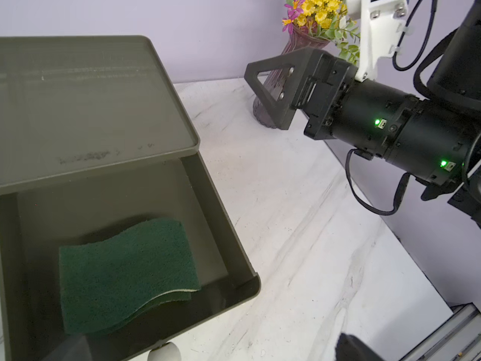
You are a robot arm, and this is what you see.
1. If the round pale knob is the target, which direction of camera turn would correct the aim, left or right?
left
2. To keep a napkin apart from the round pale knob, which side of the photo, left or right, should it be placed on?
right
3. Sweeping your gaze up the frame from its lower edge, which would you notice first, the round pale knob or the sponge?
the round pale knob
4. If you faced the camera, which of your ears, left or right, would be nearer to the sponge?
right
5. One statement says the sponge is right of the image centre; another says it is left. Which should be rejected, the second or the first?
the first
